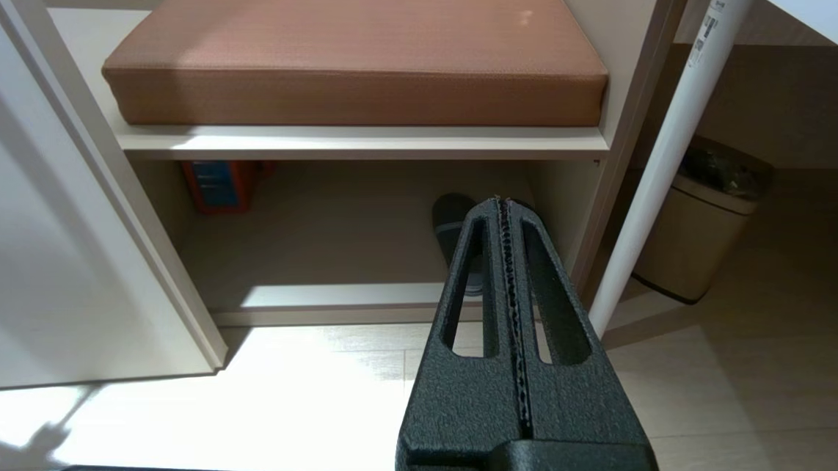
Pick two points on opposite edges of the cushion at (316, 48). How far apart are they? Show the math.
True size ≈ 66.8 cm
Edge pixels: (116, 48), (594, 50)
Size in pixels = √((594 − 116)² + (50 − 48)²) = 478 px
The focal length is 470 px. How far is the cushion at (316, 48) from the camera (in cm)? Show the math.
Depth = focal length × true size ÷ size in pixels = 470 × 66.8 ÷ 478 = 65.7 cm
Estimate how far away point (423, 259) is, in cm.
99.0
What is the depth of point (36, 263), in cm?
63.1
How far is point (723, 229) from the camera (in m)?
0.859
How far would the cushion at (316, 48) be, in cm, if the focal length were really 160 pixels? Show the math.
Depth = focal length × true size ÷ size in pixels = 160 × 66.8 ÷ 478 = 22.4 cm
